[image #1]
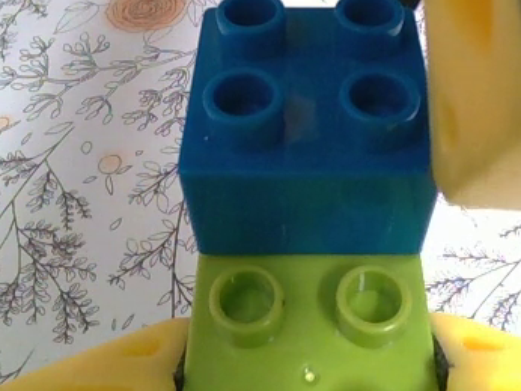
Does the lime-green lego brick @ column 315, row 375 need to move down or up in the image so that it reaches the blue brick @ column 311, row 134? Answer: up
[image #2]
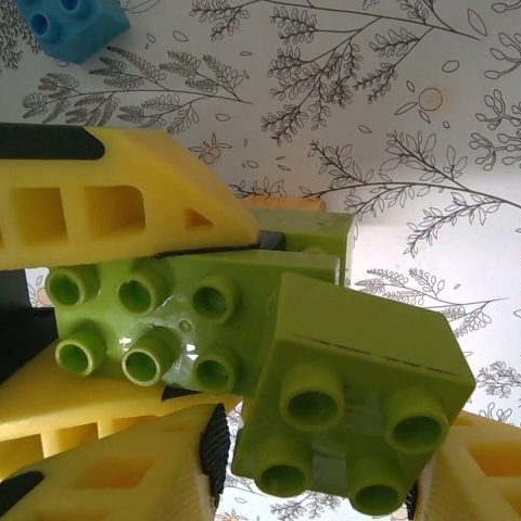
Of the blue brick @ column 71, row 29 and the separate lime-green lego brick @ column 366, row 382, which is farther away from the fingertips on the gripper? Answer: the blue brick
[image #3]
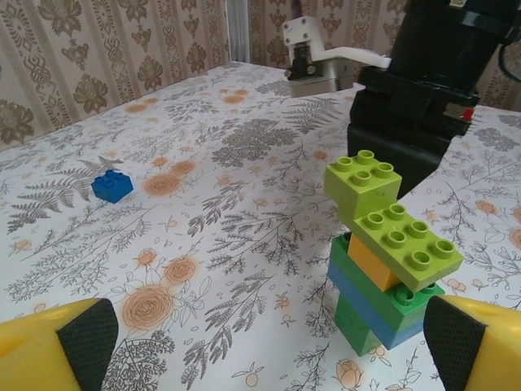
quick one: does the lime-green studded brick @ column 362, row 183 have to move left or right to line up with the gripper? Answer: left
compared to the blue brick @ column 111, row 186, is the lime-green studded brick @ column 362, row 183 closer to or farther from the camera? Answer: closer
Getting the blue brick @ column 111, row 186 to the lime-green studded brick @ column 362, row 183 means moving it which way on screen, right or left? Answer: right
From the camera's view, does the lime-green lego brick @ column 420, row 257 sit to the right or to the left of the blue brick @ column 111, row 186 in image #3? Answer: right
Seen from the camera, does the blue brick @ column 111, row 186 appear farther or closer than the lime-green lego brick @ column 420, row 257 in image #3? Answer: farther
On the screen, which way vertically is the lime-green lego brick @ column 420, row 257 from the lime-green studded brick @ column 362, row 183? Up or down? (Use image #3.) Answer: down
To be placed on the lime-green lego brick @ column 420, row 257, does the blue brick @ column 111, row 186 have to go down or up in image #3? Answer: down
